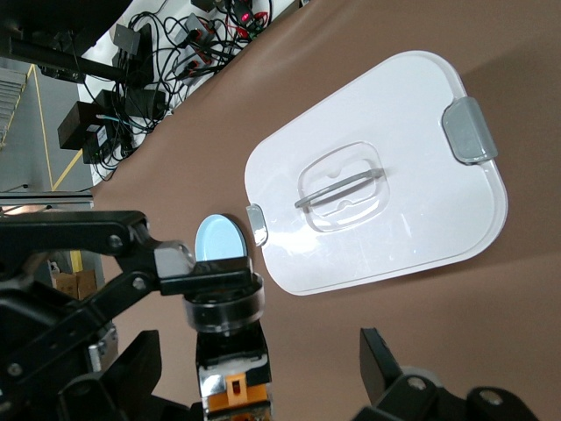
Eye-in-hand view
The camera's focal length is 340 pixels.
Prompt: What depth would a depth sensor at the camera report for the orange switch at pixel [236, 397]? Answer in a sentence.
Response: Its depth is about 5.9 inches.

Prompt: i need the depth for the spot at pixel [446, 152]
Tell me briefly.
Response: About 13.5 inches.

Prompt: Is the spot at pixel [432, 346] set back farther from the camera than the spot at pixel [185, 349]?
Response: No.

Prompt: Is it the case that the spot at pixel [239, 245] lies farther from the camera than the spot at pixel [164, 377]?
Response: No.

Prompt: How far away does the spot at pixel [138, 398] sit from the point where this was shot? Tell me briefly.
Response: Depth: 5.0 inches.

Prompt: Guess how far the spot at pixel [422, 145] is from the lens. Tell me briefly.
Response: 14.1 inches or so.

